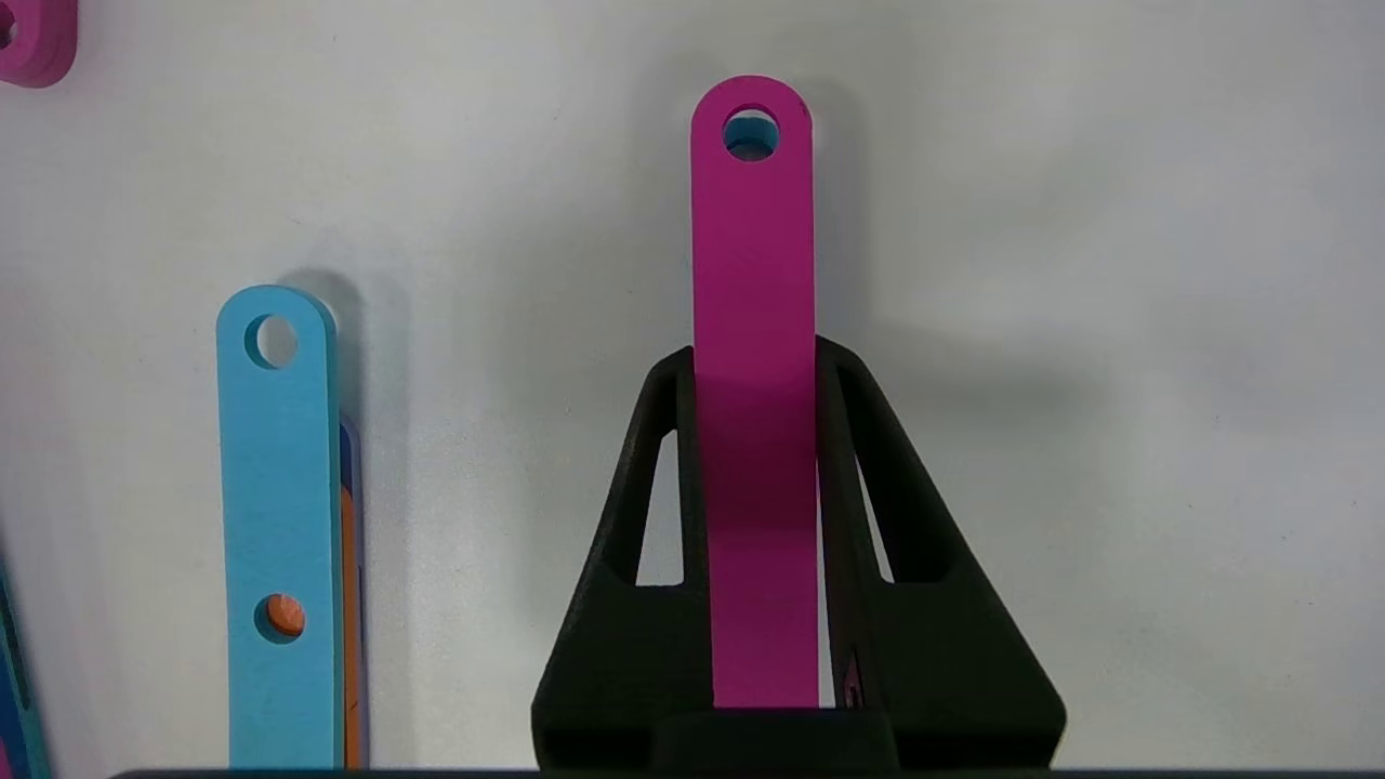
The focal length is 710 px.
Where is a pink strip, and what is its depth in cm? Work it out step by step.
Location: (752, 196)
Endpoints: (696, 393), (814, 391)
Span in the image = √((814 − 696)² + (393 − 391)²) = 118 px
True span ≈ 1.9 cm
Distance from the camera = focal length × true span ÷ span in the image = 710 × 1.9 ÷ 118 = 11.4 cm
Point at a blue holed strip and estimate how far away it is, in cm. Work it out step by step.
Location: (281, 450)
Endpoints: (224, 529), (339, 526)
Span in the image = √((339 − 224)² + (529 − 526)²) = 115 px
True span ≈ 2.1 cm
Distance from the camera = focal length × true span ÷ span in the image = 710 × 2.1 ÷ 115 = 13.0 cm
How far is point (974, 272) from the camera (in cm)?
12.7
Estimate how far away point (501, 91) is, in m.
0.128
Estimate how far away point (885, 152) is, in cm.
12.6
